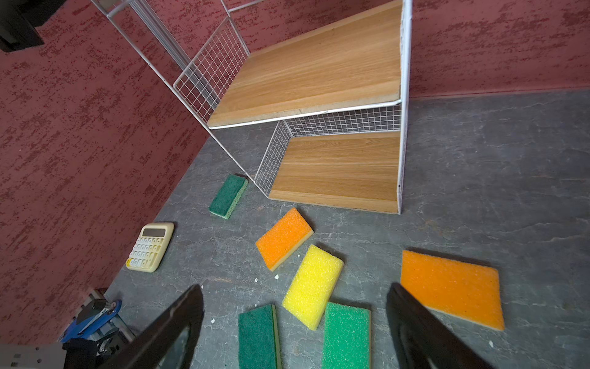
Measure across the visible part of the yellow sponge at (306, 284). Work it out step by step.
Actual span ≈ 6.9 cm
Edge pixels: (293, 278), (330, 295)
Span in the image = √((330 - 293)² + (295 - 278)²) = 41 px
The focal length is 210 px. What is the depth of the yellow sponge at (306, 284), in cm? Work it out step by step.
Distance = focal length · actual span / span in the image = 210 · 6.9 / 41 = 35.3 cm
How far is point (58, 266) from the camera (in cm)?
56.1
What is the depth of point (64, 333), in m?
0.539
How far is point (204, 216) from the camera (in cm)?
59.8
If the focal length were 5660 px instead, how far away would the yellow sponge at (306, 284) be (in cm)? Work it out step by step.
Distance = focal length · actual span / span in the image = 5660 · 6.9 / 41 = 952.5 cm
